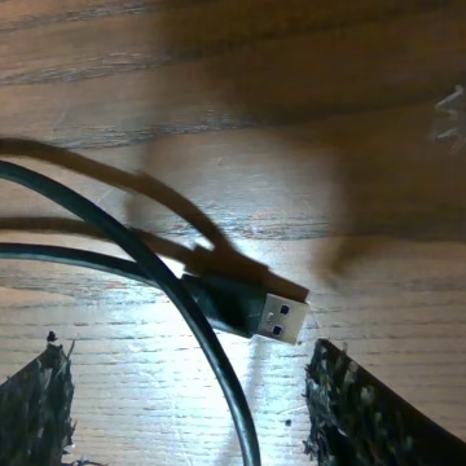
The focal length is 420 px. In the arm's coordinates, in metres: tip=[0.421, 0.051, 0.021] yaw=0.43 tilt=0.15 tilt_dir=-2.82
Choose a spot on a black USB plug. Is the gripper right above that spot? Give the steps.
Black USB plug: pixel (245, 311)
Going straight down, the gripper lands at: (193, 334)
Offset right in the image ≈ 0.013 m
Offset up in the image ≈ 0.005 m
Image right, in the arm's axes = (cos(yaw), sin(yaw)) = (cos(0.43), sin(0.43)) = (0.909, 0.417)
Image up, in the arm's axes = (-sin(yaw), cos(yaw)) = (-0.417, 0.909)
Move = offset right × image right + offset up × image up = 0.013 × (0.909, 0.417) + 0.005 × (-0.417, 0.909) = (0.010, 0.010) m
New position = tip + move = (0.421, 0.051) + (0.010, 0.010) = (0.431, 0.061) m
Distance to move = √(0.010² + 0.010²) = 0.014 m
Lined up (within 0.02 m)? 0.014 < 0.02, so yes
